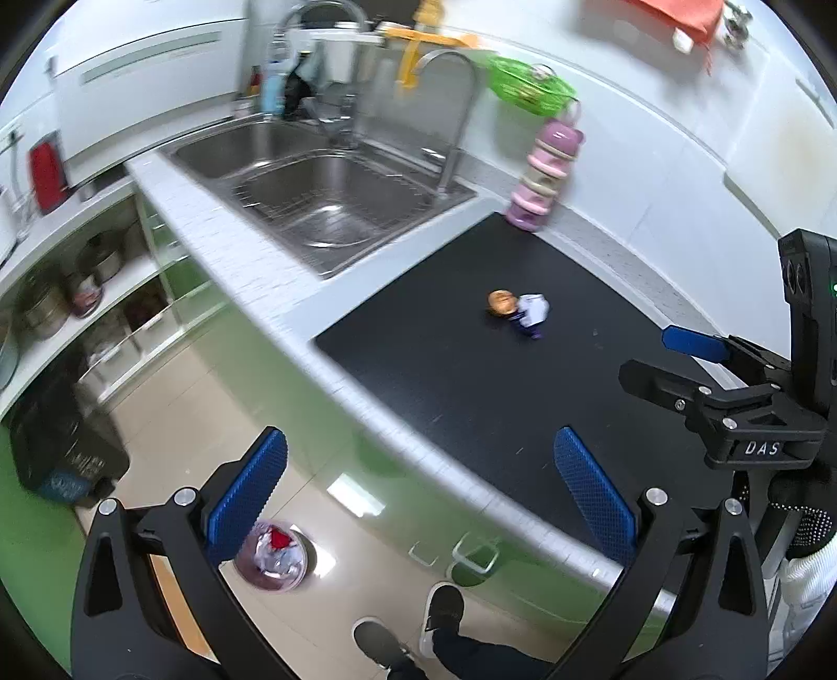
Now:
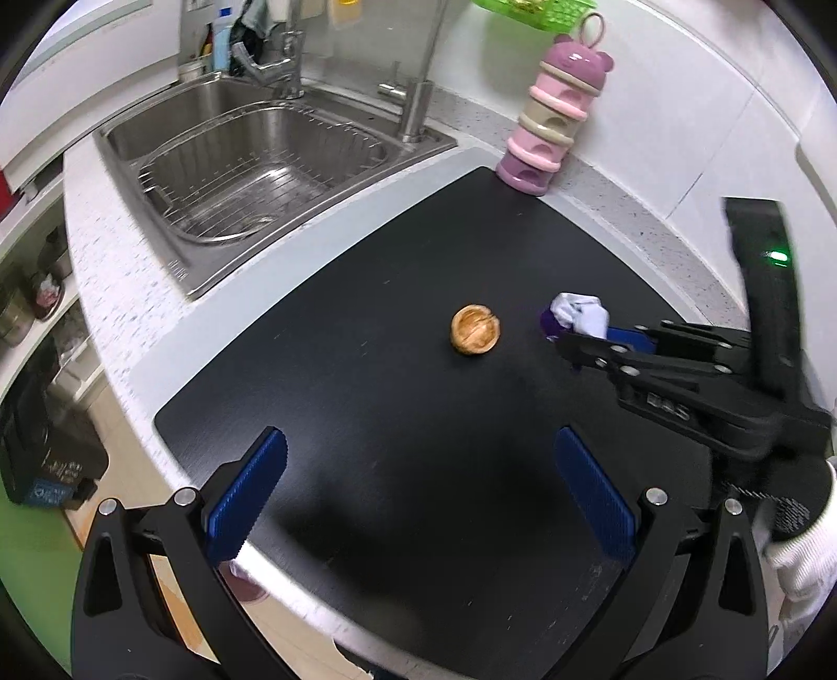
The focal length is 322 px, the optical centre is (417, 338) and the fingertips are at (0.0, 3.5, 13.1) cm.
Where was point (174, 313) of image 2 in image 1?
[315, 284]
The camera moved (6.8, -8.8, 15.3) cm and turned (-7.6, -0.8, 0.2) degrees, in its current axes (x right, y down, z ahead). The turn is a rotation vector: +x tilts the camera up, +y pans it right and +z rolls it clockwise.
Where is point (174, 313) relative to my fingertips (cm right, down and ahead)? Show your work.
In image 1: (315, 284)
Lens distortion: too large to triangulate
Depth ≈ 19.2 cm
Right of the camera ≈ -18.4 cm
Down from the camera ≈ -2.0 cm
Offset = (right, down, depth) - fingertips = (-18.4, -2.0, 19.2) - (0.0, 3.5, 13.1) = (-18.4, -5.5, 6.1) cm
Between the fingers? no
